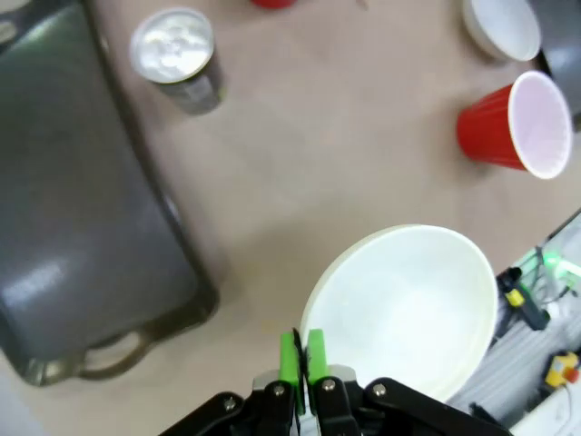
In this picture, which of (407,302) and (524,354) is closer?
(407,302)

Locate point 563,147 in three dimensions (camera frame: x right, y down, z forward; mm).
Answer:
(264, -73, 234)

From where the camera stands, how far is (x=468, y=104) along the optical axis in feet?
1.057

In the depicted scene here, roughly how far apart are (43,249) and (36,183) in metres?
0.067

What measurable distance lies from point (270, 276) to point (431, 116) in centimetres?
23.7

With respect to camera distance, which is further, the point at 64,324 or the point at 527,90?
the point at 64,324

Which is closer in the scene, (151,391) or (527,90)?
(527,90)

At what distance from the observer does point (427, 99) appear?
1.029ft

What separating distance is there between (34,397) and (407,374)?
0.441m

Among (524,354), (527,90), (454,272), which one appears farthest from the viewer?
(524,354)

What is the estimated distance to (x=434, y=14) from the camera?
0.300 m

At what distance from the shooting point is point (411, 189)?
32.4cm

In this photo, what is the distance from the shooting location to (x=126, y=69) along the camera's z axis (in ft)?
0.863

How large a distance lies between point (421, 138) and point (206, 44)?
23.9 cm

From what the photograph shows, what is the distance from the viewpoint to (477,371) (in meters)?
0.560

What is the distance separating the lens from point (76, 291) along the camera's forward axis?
282 mm

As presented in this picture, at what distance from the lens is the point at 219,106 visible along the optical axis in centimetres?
28.3

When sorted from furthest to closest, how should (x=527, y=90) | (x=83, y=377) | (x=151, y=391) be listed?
1. (x=151, y=391)
2. (x=83, y=377)
3. (x=527, y=90)

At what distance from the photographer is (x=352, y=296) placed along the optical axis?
0.492 ft

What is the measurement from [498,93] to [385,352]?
25.0 centimetres

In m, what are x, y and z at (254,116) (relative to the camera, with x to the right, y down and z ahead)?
(-0.033, -0.097, 0.290)

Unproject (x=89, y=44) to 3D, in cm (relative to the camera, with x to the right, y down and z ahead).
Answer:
(-19.9, -17.6, 25.0)

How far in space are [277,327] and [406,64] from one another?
30.4 cm
